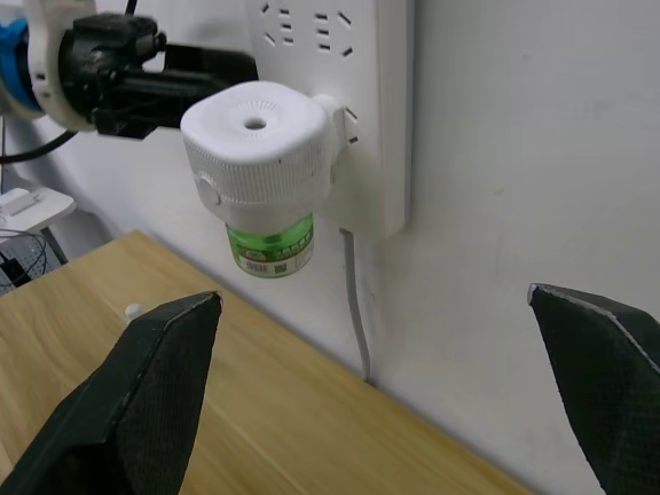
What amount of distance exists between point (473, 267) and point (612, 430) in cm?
18.1

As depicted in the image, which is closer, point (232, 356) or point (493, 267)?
point (493, 267)

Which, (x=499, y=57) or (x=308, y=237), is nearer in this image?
(x=499, y=57)

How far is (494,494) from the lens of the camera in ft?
0.964

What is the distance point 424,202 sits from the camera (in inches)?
9.90

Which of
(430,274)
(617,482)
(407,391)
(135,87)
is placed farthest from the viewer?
(407,391)

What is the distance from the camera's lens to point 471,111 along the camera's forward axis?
20.7 cm

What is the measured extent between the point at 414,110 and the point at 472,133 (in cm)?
3.3

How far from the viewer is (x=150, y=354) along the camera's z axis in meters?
0.070

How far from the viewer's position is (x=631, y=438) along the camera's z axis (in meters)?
0.067

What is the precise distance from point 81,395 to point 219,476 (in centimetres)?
30.6

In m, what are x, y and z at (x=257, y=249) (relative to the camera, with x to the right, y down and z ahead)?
(-0.034, 0.001, 0.211)

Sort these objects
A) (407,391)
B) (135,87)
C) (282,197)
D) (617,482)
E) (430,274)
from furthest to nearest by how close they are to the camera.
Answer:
(407,391) → (430,274) → (135,87) → (282,197) → (617,482)

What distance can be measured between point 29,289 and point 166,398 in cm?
62.5

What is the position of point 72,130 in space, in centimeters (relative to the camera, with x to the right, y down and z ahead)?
(-14.6, -6.7, 25.6)

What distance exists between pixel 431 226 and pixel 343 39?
11.2cm

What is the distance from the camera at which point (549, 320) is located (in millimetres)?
95

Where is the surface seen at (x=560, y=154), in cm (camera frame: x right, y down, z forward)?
(9.9, -4.0, 18.8)

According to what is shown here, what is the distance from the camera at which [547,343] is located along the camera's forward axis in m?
0.098

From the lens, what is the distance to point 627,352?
69 millimetres

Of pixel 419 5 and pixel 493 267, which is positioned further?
pixel 493 267

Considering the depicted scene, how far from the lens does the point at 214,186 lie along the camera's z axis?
0.181m

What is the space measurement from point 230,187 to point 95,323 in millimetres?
406
